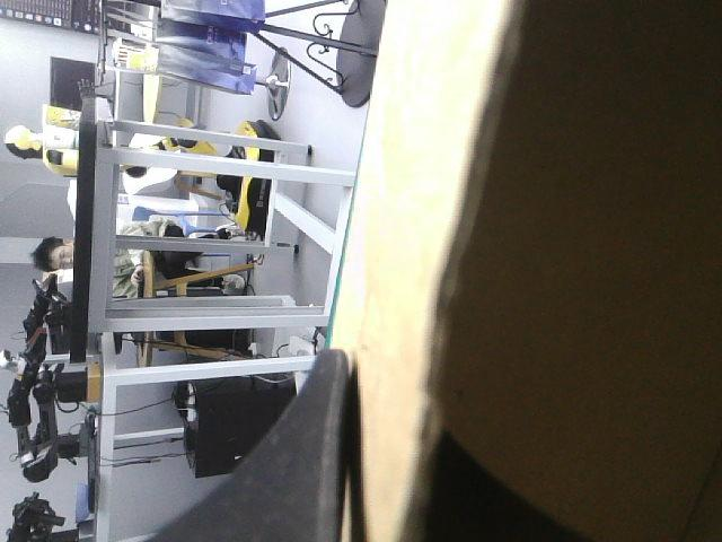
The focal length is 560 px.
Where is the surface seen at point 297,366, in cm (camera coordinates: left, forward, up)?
(31.3, 290.6, -63.8)

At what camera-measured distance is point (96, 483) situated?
2.633 m

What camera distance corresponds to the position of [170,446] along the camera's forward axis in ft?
11.045

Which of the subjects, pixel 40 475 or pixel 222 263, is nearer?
pixel 40 475

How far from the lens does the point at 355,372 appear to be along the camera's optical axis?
106mm

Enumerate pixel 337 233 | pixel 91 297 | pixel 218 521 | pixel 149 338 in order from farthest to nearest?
pixel 149 338 → pixel 337 233 → pixel 91 297 → pixel 218 521

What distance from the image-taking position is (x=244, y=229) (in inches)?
195.10

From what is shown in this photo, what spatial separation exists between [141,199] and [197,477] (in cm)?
304.9

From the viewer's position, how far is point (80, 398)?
2485 millimetres

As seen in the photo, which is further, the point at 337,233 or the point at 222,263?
the point at 222,263

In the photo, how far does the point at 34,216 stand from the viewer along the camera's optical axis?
15.397ft

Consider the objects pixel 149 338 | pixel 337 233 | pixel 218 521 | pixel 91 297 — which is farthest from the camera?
pixel 149 338

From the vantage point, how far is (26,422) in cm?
254.2

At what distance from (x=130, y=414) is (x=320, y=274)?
1.422 metres

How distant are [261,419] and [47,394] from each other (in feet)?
3.525

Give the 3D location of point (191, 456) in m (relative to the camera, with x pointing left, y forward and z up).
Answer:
(0.891, 3.017, -1.142)

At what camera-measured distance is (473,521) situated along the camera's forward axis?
0.201ft

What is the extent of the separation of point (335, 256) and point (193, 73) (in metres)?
1.251

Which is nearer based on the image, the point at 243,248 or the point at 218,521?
the point at 218,521

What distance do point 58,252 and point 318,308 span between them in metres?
2.080

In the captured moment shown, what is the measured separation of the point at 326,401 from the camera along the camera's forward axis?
0.093 metres

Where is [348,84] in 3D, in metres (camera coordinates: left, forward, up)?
(0.058, 3.431, 0.982)
